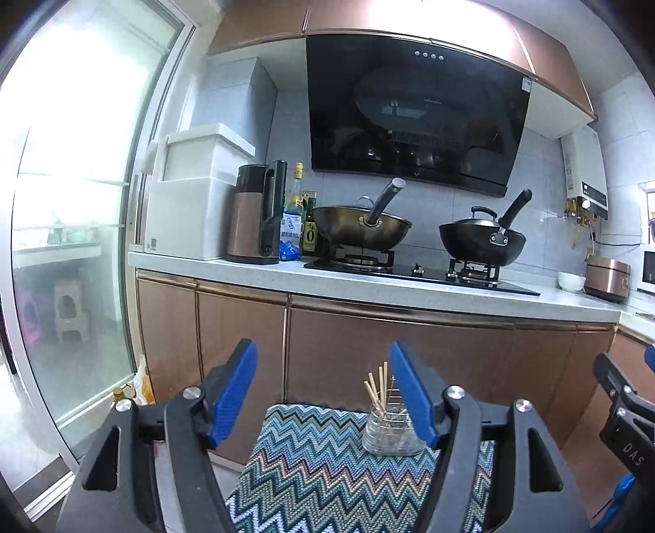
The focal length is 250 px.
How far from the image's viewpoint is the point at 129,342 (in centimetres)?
81.5

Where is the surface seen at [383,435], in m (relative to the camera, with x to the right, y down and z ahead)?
(0.115, 0.309, 0.408)

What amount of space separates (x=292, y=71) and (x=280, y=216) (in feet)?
2.751

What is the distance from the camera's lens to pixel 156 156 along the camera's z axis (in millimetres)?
576

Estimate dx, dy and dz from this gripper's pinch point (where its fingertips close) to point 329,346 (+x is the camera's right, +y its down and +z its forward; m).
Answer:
(0.012, 0.126, 0.432)

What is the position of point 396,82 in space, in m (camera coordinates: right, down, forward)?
(0.246, -0.658, 0.645)

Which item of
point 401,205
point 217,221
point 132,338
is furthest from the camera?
point 401,205

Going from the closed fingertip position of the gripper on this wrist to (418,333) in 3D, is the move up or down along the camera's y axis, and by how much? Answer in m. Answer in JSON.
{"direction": "down", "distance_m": 0.093}

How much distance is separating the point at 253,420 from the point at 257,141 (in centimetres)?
106.4

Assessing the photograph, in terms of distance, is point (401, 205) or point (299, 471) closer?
point (299, 471)

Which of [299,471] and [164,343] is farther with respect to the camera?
[164,343]

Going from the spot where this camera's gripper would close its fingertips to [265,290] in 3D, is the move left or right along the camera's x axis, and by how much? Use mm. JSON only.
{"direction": "left", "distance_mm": 136}

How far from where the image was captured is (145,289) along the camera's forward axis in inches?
24.94

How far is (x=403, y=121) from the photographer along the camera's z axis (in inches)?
26.98

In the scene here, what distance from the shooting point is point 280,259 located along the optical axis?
75.3 cm

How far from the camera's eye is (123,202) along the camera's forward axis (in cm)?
71.9

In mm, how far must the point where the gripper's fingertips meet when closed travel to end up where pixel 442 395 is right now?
70

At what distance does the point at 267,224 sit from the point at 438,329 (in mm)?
471

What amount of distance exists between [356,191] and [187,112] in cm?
82.4

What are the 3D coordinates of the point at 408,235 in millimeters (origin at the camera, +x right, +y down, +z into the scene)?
(372, -176, 1058)

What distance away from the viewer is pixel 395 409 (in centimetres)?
46.7

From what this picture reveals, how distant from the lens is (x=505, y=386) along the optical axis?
0.508 m

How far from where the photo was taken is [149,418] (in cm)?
6.1

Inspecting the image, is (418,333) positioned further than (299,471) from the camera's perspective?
Yes

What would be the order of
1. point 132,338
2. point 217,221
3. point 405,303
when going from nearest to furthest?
point 405,303 → point 217,221 → point 132,338

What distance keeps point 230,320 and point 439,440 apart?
601 mm

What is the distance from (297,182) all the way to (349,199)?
0.934ft
